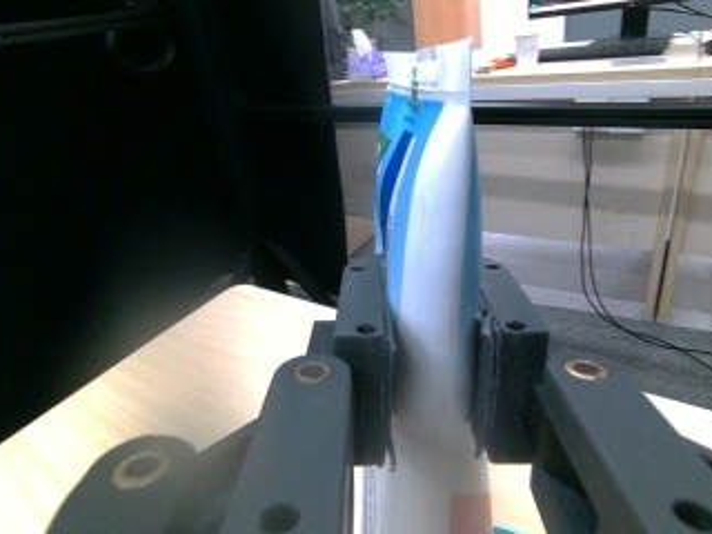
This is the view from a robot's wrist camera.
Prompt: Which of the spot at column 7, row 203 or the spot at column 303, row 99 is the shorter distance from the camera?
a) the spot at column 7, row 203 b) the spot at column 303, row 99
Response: a

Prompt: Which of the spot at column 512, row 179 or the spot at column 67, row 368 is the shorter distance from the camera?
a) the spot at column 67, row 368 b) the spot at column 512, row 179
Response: a

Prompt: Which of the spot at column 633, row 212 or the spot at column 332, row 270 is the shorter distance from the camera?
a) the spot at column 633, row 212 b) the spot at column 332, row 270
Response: a

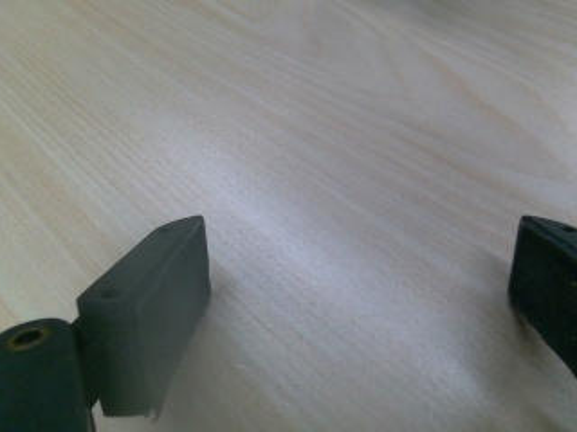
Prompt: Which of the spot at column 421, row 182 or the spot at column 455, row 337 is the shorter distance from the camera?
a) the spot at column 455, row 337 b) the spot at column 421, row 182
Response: a

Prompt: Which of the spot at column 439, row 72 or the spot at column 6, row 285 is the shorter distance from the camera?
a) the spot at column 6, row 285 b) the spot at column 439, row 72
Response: a

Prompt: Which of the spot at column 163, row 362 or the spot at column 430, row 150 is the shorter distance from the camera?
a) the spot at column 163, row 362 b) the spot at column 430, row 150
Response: a

